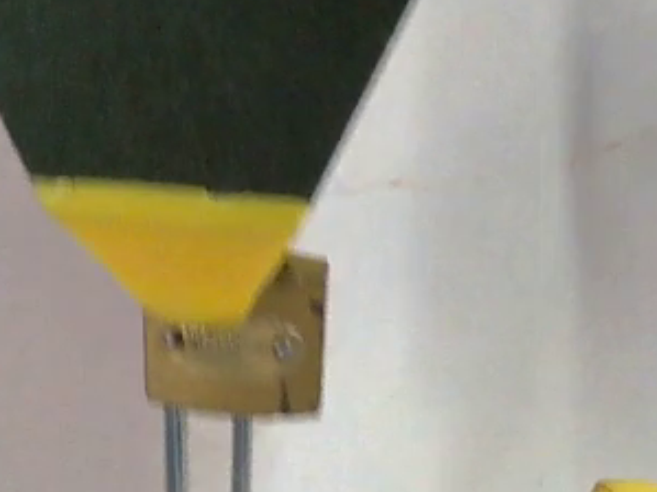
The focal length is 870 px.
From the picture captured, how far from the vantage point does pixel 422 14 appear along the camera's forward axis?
0.25 meters

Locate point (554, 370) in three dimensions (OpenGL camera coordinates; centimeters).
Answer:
(5.6, -3.1, -22.2)

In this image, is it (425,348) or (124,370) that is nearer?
(425,348)

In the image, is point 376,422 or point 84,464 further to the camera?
point 84,464

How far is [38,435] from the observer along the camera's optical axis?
0.881 ft

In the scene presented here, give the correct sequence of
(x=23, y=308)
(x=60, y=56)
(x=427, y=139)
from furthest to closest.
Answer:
(x=23, y=308), (x=427, y=139), (x=60, y=56)

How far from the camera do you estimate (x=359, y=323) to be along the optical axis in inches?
9.48

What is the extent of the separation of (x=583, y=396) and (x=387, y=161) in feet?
0.27

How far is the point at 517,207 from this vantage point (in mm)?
233

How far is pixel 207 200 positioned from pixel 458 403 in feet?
0.46

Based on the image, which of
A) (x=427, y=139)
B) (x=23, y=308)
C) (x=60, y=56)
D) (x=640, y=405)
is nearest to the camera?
(x=60, y=56)

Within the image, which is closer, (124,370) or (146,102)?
(146,102)

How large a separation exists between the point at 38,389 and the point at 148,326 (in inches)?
5.94

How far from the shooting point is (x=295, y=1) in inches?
3.55

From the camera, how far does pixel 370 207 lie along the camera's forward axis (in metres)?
0.25

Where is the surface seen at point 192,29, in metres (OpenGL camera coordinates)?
(-0.015, 0.024, -0.092)

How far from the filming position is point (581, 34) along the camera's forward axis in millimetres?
236

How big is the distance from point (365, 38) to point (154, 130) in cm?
2.7

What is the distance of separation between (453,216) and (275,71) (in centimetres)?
15.0

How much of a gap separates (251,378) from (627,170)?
0.427ft

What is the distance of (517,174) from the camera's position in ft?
0.77

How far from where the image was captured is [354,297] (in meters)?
0.24

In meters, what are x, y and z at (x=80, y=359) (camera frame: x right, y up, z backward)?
(-0.079, -0.036, -0.269)
